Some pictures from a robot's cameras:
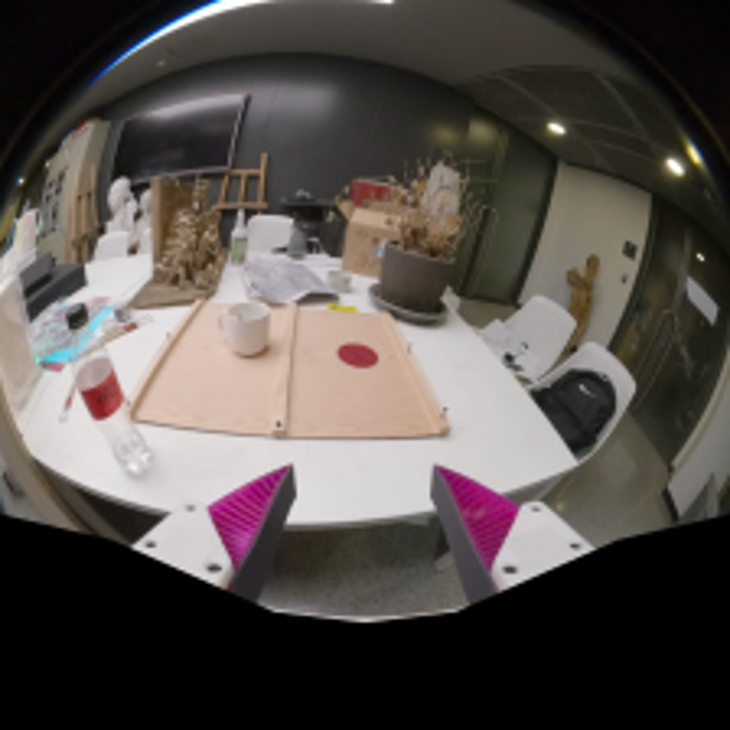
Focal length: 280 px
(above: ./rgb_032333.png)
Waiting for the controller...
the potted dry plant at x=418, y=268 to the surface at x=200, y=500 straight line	73 cm
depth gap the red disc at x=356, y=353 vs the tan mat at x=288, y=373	13 cm
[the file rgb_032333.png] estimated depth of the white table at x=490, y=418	53 cm
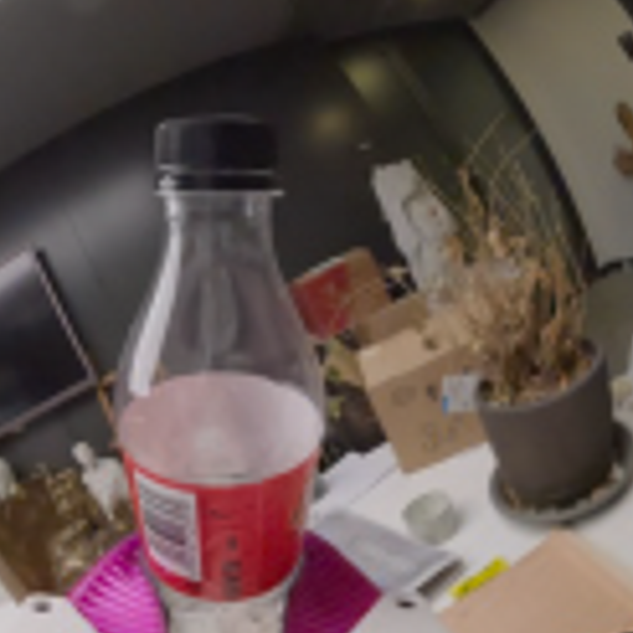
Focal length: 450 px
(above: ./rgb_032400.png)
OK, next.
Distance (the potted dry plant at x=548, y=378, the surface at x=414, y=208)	181 cm
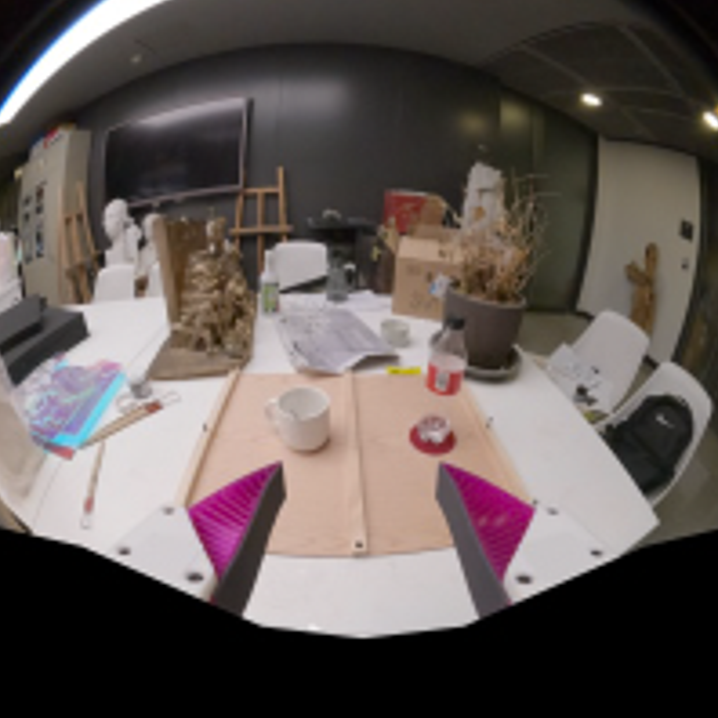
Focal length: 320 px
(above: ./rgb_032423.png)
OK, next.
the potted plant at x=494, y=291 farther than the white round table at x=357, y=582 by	39 cm
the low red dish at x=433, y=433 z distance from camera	55 cm
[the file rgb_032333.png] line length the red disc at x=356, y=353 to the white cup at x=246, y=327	25 cm
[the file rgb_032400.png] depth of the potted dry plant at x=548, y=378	56 cm
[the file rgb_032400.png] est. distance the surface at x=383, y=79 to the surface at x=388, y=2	65 cm
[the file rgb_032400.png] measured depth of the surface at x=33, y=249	215 cm
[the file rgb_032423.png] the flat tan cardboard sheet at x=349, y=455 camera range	51 cm
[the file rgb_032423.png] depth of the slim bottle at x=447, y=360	47 cm
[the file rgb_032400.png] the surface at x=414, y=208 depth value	225 cm
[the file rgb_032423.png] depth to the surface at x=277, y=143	208 cm
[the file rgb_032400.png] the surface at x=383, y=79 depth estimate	306 cm
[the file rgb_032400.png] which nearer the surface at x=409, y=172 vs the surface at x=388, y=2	the surface at x=409, y=172
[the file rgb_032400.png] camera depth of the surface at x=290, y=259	259 cm
